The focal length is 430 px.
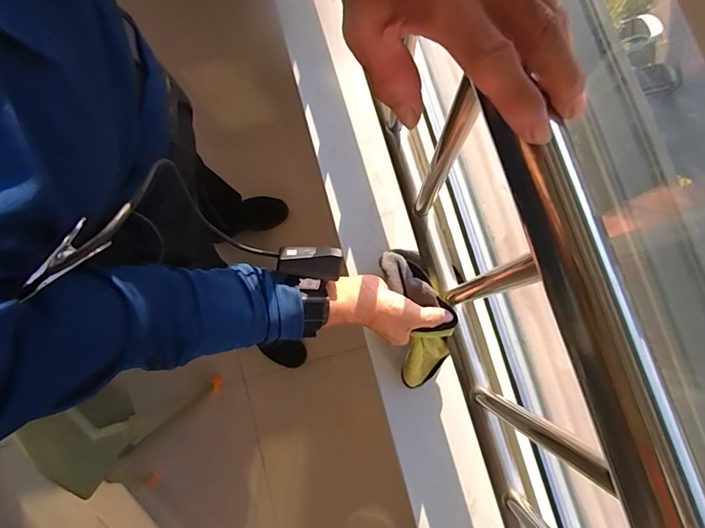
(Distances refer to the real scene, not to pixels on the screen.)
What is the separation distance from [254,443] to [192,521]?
0.938 feet

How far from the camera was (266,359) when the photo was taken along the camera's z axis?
1.447 m

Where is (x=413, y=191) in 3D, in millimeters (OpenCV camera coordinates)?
(88, -104, 617)

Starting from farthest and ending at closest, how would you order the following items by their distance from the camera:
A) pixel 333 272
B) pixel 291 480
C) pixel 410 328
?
pixel 291 480 → pixel 410 328 → pixel 333 272

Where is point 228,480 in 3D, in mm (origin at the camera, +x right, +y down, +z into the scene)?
(-387, 679, 1347)

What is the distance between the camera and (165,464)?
1.320 metres

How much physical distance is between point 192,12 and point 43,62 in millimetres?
2096

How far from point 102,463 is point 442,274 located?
105.2 cm

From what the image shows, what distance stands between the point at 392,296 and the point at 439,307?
0.218 feet

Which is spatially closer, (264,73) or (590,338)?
(590,338)

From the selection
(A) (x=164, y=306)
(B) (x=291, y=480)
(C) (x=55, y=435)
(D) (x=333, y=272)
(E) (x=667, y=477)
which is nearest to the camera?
(E) (x=667, y=477)

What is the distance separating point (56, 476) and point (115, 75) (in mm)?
1181

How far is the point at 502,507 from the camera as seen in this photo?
536 millimetres

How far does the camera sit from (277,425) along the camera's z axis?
54.88 inches

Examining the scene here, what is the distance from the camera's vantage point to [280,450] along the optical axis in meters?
1.377

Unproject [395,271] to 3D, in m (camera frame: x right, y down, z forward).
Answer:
(0.057, 0.010, 0.572)

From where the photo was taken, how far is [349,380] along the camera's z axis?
1.440 meters

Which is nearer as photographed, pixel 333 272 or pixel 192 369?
pixel 333 272

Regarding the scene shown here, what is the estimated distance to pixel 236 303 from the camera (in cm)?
43.5

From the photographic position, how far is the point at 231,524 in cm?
132.2

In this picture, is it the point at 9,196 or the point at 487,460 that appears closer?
the point at 9,196

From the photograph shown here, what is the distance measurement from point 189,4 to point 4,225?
2165 mm

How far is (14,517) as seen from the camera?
1.335 metres
